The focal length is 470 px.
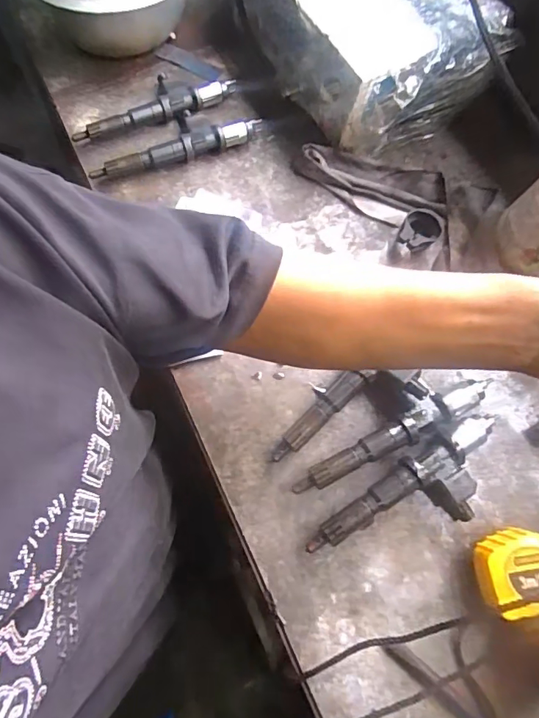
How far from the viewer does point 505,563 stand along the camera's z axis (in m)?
0.438

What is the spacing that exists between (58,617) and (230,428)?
0.790 ft

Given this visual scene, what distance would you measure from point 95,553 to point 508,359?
0.901ft

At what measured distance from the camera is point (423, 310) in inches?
12.16

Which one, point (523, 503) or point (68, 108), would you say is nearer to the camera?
point (523, 503)

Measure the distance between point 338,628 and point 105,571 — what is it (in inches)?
9.06

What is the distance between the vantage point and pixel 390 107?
51.4 cm

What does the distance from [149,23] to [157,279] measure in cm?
44.1

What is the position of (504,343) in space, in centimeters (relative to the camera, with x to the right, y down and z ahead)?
(13.7, -1.3, 30.6)

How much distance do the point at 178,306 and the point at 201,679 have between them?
1.299 meters

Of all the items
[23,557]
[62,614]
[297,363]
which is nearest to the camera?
[23,557]

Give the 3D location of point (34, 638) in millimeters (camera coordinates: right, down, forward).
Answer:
(-114, 130, 227)

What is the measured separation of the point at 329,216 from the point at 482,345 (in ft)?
0.941

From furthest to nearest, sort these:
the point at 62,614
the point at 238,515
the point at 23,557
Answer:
the point at 238,515 → the point at 62,614 → the point at 23,557

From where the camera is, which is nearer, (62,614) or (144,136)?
(62,614)

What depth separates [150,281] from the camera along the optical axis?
0.879ft

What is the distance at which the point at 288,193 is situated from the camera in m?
0.543

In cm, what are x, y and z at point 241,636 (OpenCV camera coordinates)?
(-9.0, 70.7, 131.8)

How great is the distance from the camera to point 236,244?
331 mm

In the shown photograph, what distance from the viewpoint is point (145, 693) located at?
1.286m

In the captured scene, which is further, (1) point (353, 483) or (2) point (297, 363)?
(1) point (353, 483)

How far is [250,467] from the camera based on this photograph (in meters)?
0.463

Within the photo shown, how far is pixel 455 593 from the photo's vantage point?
0.458 meters
